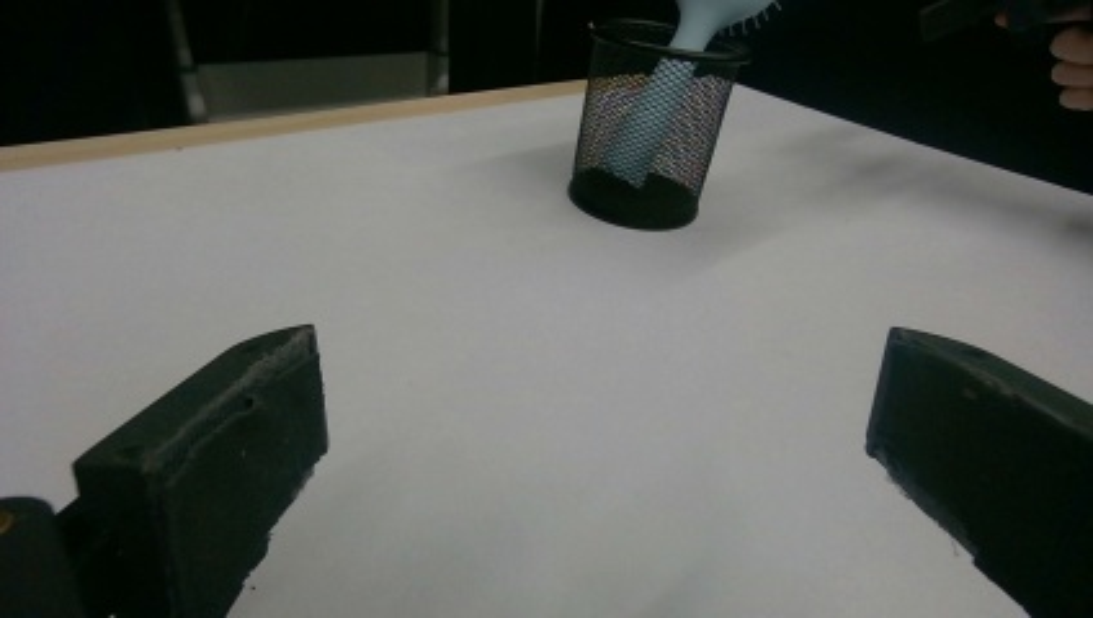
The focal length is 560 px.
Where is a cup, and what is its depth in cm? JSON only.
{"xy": [658, 91], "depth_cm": 28.7}
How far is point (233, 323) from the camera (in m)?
0.221
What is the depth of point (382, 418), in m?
0.193
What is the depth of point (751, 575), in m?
0.164
